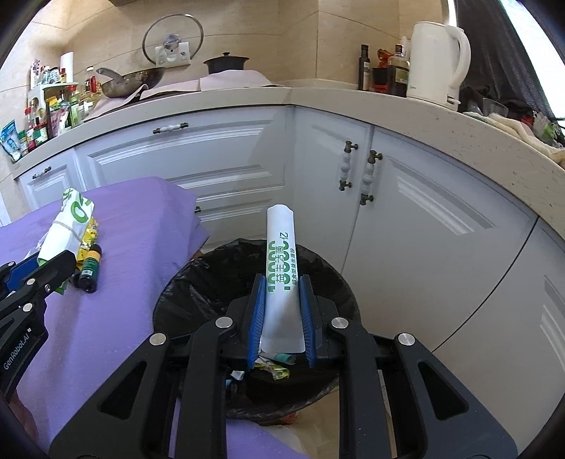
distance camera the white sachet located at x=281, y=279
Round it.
Somewhere near 12 cm.
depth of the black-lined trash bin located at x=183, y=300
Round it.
Close to 29 cm.
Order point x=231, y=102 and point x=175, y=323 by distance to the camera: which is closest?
I'd say point x=175, y=323.
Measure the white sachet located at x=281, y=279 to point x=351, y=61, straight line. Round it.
Roughly 93 cm in a straight line.
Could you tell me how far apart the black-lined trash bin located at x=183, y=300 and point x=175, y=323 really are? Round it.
Somewhere around 4 cm.
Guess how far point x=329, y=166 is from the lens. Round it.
About 56 cm from the camera.
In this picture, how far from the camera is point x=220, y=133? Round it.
It's 64 cm away.
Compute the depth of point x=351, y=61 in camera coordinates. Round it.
Close to 66 cm.
